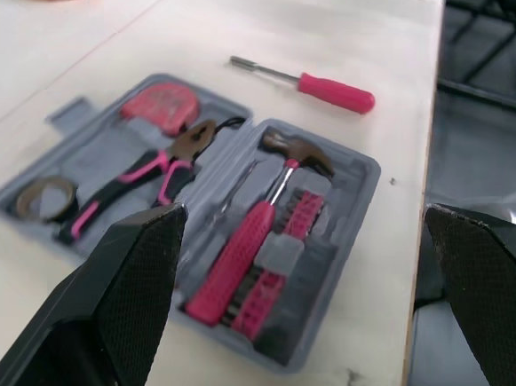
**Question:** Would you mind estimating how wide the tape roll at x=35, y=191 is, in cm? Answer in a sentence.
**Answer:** The span of the tape roll at x=35, y=191 from edge to edge is 4.2 centimetres.

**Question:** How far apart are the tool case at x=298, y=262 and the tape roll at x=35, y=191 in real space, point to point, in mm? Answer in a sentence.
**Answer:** The straight-line distance between the tool case at x=298, y=262 and the tape roll at x=35, y=191 is 206 millimetres.

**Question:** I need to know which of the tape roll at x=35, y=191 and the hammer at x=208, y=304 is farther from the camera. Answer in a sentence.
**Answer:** Between the tape roll at x=35, y=191 and the hammer at x=208, y=304, the more distant from the lens is the tape roll.

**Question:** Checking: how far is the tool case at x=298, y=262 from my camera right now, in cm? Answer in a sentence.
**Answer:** The tool case at x=298, y=262 is at a depth of 25.3 centimetres.

